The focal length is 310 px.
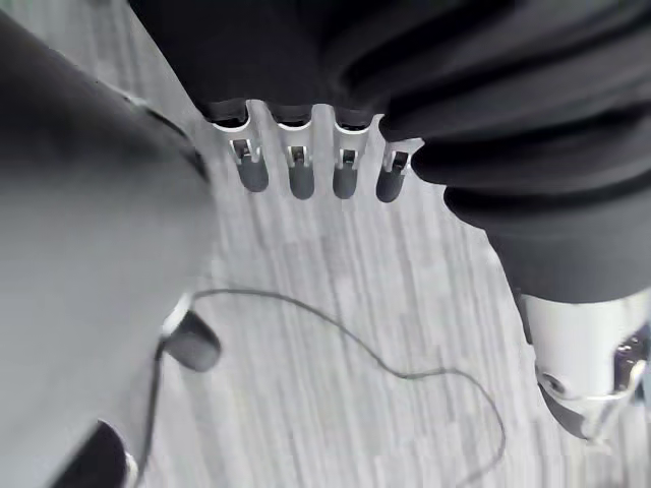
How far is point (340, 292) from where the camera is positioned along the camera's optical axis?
0.649 meters

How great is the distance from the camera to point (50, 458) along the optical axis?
0.128m

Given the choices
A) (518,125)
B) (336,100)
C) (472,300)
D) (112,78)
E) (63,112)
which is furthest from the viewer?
(472,300)

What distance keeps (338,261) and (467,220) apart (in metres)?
0.577

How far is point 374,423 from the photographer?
26.51 inches

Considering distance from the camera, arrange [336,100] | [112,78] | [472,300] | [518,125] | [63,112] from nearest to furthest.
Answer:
[518,125] → [336,100] → [63,112] → [112,78] → [472,300]

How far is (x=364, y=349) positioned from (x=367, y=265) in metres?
0.181

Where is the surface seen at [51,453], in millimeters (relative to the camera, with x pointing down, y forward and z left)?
(87, 129, 123)

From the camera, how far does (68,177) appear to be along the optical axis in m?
0.117

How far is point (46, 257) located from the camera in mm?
109

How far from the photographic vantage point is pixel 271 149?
24.31 inches

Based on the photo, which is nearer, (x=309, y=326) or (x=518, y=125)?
(x=518, y=125)

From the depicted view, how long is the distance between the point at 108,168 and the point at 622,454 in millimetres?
1364

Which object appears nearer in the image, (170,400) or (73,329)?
(73,329)

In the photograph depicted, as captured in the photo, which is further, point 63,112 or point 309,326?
point 309,326

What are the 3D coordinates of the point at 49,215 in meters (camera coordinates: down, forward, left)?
(-0.014, 0.109, 0.103)

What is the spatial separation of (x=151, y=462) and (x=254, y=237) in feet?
1.464

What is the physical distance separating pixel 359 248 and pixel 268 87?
23.31 inches

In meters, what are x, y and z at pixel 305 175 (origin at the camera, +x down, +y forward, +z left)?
(-0.045, 0.176, 0.017)

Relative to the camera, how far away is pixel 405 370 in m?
0.694

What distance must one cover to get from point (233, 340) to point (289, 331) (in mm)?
108

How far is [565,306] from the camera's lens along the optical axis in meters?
0.101

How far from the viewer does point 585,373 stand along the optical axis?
119mm
